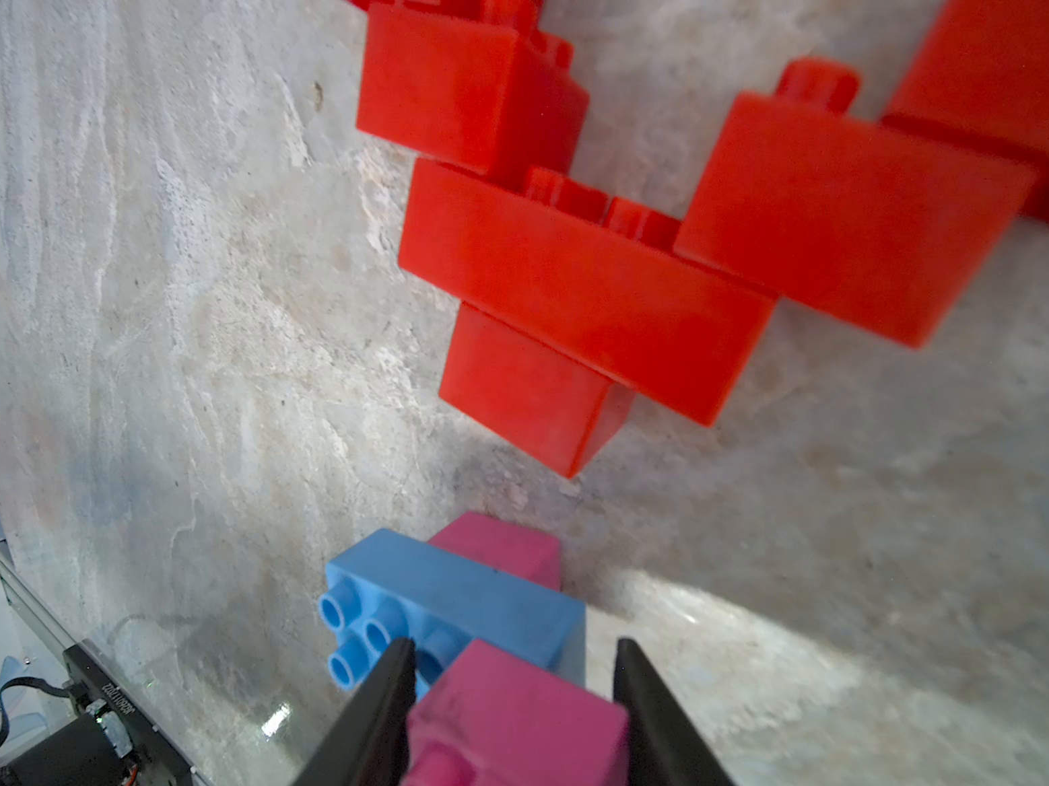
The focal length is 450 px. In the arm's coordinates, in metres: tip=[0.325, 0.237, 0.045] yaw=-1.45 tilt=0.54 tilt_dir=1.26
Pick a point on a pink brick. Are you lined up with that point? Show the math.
Pink brick: pixel (516, 738)
Spot straight below the gripper: (583, 579)
Offset right in the picture ≈ 0.010 m, ignoring height (the point only appears left of the landing spot because of the viewpoint)
Offset up in the picture ≈ 0.008 m, ignoring height (the point only appears below the landing spot because of the viewpoint)
Picture right, in the arm's axes = (cos(yaw), sin(yaw)) = (cos(-1.45), sin(-1.45)) = (0.121, -0.993)
Picture up, in the arm's axes = (-sin(yaw), cos(yaw)) = (0.993, 0.121)
Move = offset right * picture right + offset up * picture up = 0.010 * (0.121, -0.993) + 0.008 * (0.993, 0.121) = (0.009, -0.009) m
Target = tip + move = (0.325, 0.237) + (0.009, -0.009) = (0.334, 0.228) m
Length of the move = sqrt(0.009^2 + (-0.009)^2) = 0.013 m
Lined up (within 0.02 m)? 0.013 < 0.02, so yes
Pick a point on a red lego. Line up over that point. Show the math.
Red lego: pixel (848, 214)
Spot straight below the gripper: (583, 579)
Offset right in the picture ≈ 0.045 m
Offset up in the picture ≈ 0.079 m
Picture right, in the arm's axes = (cos(yaw), sin(yaw)) = (cos(-1.45), sin(-1.45)) = (0.121, -0.993)
Picture up, in the arm's axes = (-sin(yaw), cos(yaw)) = (0.993, 0.121)
Move = offset right * picture right + offset up * picture up = 0.045 * (0.121, -0.993) + 0.079 * (0.993, 0.121) = (0.084, -0.035) m
Target = tip + move = (0.325, 0.237) + (0.084, -0.035) = (0.409, 0.202) m
Length of the move = sqrt(0.084^2 + (-0.035)^2) = 0.091 m
Lined up to begin with (within 0.02 m)? 0.091 >= 0.02, so no
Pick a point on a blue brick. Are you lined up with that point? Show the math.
Blue brick: pixel (404, 590)
Spot straight below the gripper: (583, 579)
Offset right in the picture ≈ -0.029 m
Offset up in the picture ≈ 0.009 m, ignoring height (the point only appears below the landing spot because of the viewpoint)
Picture right, in the arm's axes = (cos(yaw), sin(yaw)) = (cos(-1.45), sin(-1.45)) = (0.121, -0.993)
Picture up, in the arm's axes = (-sin(yaw), cos(yaw)) = (0.993, 0.121)
Move = offset right * picture right + offset up * picture up = -0.029 * (0.121, -0.993) + 0.009 * (0.993, 0.121) = (0.005, 0.030) m
Target = tip + move = (0.325, 0.237) + (0.005, 0.030) = (0.330, 0.267) m
Length of the move = sqrt(0.005^2 + 0.030^2) = 0.030 m
Lined up (within 0.02 m)? 0.030 >= 0.02, so no
